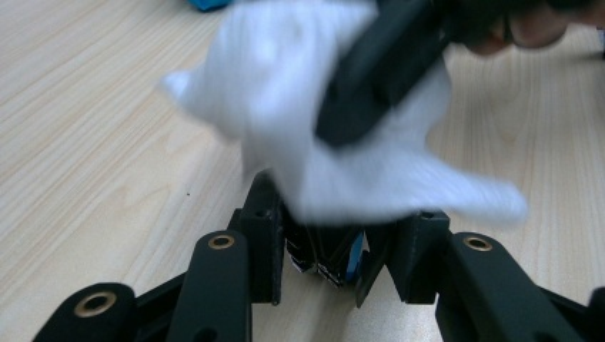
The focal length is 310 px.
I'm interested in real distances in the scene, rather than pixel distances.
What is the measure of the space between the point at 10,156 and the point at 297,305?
0.18 meters

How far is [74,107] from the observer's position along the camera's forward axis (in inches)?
7.65

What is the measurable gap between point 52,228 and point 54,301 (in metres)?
0.04

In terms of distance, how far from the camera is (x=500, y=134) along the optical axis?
0.18 m

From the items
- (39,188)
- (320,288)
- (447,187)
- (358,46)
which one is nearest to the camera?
(358,46)

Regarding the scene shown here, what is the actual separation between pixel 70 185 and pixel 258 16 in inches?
6.07

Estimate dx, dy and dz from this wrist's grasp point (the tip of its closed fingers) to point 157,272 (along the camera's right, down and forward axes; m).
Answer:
(-0.073, 0.037, 0.021)

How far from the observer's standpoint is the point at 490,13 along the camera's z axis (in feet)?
0.23

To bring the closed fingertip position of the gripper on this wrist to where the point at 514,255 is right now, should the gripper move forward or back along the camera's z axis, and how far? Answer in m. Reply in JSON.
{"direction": "forward", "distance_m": 0.027}

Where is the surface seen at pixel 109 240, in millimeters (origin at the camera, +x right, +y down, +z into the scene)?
(-90, 32, 144)

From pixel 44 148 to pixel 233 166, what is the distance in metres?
0.11

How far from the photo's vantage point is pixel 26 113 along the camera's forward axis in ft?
0.63

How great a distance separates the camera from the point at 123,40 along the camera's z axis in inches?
9.31

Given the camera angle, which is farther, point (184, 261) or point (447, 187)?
point (184, 261)

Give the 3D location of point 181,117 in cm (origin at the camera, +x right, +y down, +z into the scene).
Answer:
(-7.4, -3.3, 18.9)

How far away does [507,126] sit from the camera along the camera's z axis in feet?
0.61

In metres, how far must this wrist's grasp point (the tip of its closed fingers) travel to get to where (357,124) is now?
0.04

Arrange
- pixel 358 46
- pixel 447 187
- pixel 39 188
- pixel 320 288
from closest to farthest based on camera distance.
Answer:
1. pixel 358 46
2. pixel 447 187
3. pixel 320 288
4. pixel 39 188

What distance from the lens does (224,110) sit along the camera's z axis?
0.226 ft

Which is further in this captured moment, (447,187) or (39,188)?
(39,188)

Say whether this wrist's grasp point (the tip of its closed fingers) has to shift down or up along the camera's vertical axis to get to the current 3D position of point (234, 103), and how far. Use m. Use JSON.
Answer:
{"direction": "up", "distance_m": 0.022}

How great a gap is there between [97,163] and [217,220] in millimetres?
79

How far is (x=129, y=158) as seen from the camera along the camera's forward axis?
0.561ft

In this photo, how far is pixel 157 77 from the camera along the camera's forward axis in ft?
0.69

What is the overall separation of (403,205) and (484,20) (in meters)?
0.05

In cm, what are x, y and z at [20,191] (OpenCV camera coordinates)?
(-14.5, 1.1, 15.9)

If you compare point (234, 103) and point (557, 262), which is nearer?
point (234, 103)
